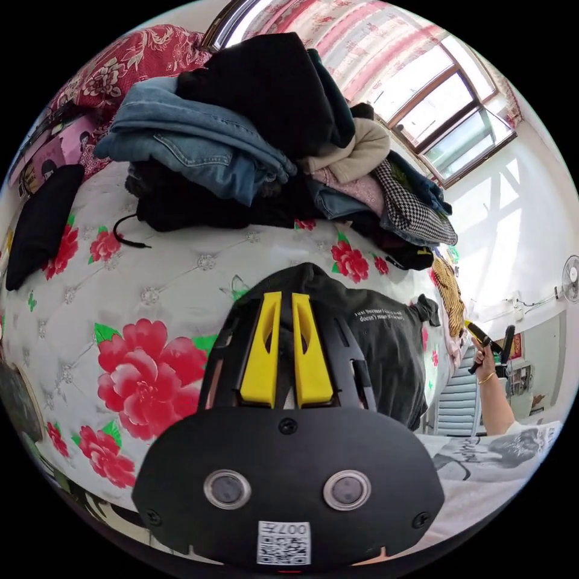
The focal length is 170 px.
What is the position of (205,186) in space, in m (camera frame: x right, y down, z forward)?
(-0.142, -0.177, 0.229)

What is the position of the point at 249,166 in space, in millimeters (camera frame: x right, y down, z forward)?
(-77, -234, 258)

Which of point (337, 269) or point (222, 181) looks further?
point (337, 269)

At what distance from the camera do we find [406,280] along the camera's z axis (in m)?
0.66

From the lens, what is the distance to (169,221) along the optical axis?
0.28m

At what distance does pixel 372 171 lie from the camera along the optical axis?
459 mm

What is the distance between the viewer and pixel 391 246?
59.0 cm

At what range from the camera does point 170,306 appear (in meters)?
0.25

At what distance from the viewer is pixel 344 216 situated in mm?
503

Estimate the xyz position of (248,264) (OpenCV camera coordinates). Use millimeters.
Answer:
(-91, -62, 352)

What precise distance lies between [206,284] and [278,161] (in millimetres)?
292

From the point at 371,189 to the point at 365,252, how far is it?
22.2 centimetres

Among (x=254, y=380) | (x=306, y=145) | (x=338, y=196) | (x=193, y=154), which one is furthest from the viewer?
(x=338, y=196)

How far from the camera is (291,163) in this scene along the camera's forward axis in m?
0.34

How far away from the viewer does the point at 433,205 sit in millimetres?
372

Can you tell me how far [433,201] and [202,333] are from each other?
0.69m

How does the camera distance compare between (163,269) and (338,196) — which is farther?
(338,196)

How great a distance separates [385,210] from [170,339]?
67.5cm

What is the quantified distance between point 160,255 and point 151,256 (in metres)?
0.02

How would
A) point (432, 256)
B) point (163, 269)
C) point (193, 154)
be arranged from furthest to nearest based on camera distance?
point (432, 256), point (163, 269), point (193, 154)

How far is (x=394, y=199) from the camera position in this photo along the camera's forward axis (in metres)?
0.42

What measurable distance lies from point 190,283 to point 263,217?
236 mm

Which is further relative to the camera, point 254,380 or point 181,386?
point 181,386
